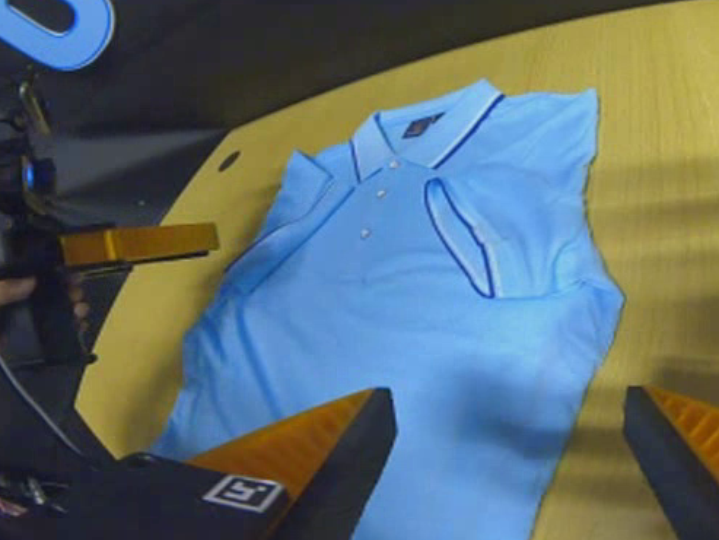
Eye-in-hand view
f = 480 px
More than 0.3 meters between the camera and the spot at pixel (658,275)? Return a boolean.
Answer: False
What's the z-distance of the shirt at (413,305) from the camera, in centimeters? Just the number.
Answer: 32.6
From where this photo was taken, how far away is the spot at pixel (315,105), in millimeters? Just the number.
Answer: 711
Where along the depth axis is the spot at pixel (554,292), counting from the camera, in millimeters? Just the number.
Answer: 257
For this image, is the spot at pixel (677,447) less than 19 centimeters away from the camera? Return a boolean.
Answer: True
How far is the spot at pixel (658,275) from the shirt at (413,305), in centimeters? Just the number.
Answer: 16.7
